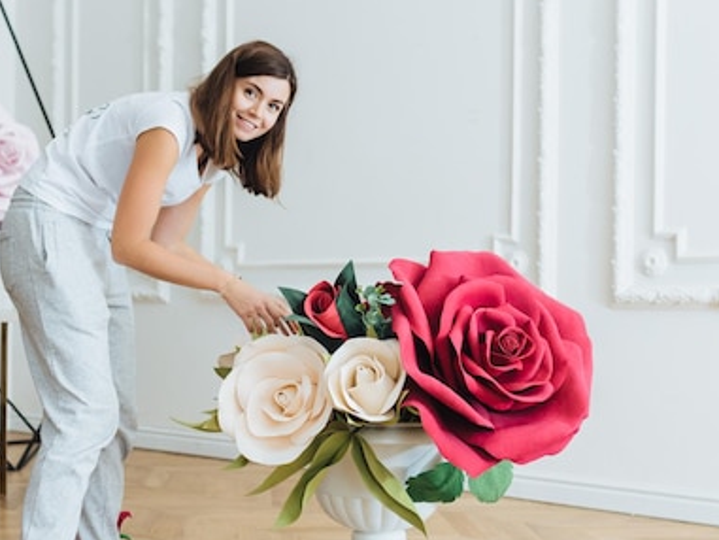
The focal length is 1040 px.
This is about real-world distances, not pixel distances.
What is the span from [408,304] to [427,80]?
6.19 feet

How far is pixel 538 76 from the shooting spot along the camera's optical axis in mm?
3026

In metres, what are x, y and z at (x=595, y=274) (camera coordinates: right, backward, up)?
(0.66, -2.91, -0.01)

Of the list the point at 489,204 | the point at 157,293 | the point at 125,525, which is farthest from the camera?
the point at 157,293

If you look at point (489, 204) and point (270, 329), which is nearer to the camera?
point (270, 329)

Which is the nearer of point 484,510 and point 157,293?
point 484,510

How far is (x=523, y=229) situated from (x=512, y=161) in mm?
204

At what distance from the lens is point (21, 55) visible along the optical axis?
400cm

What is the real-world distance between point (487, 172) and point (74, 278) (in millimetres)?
1676

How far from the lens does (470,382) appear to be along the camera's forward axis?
4.62 ft

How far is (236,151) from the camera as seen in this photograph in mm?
1765

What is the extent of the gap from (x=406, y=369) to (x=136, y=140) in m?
0.61

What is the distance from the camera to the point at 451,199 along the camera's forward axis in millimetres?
3190

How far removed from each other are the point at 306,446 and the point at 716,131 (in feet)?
5.50

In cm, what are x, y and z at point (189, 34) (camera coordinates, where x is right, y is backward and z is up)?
(-63, -393, 87)

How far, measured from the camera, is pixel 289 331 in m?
1.62

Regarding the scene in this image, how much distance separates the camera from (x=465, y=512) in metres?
2.76

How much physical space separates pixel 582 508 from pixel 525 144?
106cm

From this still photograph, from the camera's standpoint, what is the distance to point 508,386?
1.42 m

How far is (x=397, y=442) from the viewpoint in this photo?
160cm

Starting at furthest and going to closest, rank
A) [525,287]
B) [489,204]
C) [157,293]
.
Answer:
1. [157,293]
2. [489,204]
3. [525,287]

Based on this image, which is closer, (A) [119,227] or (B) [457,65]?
(A) [119,227]

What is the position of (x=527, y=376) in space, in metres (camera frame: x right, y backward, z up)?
(0.23, -1.42, -0.15)
